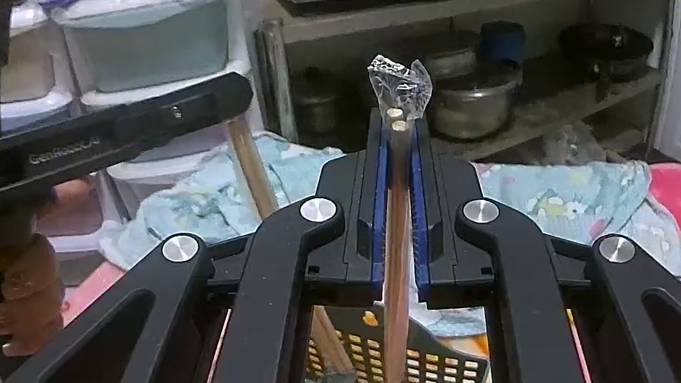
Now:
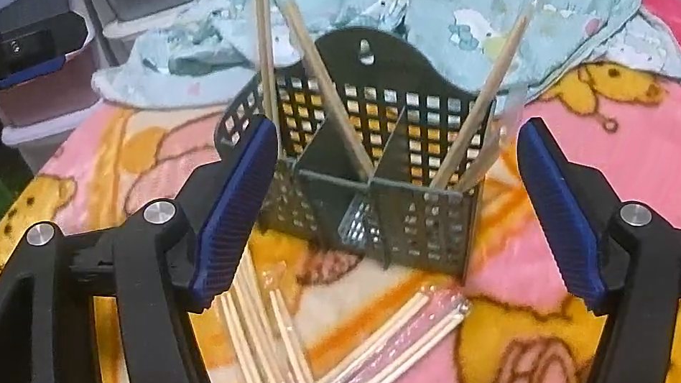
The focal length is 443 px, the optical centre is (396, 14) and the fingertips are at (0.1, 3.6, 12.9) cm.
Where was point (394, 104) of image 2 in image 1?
[395, 354]
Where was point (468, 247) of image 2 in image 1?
out of view
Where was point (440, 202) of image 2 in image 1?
out of view
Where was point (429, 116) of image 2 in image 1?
[427, 365]
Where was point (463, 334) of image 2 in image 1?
out of view
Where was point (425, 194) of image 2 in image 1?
out of view
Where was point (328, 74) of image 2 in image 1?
[333, 324]
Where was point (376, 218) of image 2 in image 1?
out of view
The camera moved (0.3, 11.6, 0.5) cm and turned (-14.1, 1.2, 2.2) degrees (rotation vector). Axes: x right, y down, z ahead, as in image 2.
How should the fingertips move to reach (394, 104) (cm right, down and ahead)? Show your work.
In image 1: (395, 354)
Lens distortion: too large to triangulate
Estimated depth ≈ 30.0 cm
Right of the camera = (x - centre x) * depth / focal length = (394 - 396) * 30.0 / 443 = -0.1 cm
Down from the camera = (y - centre y) * depth / focal length = (104 - 14) * 30.0 / 443 = 6.1 cm
Offset = (right, down, depth) - fingertips = (-0.1, 6.1, 30.0) - (0.1, 3.6, 12.9) = (-0.2, 2.5, 17.1) cm
Between the fingers? no
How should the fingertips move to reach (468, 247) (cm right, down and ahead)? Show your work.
In image 1: out of view, so can't triangulate
Estimated depth ≈ 24.7 cm
Right of the camera ≈ 4.5 cm
Down from the camera ≈ 14.6 cm
Offset = (right, down, depth) - fingertips = (4.5, 14.6, 24.7) - (0.1, 3.6, 12.9) = (4.4, 11.0, 11.8) cm
Between the fingers? no
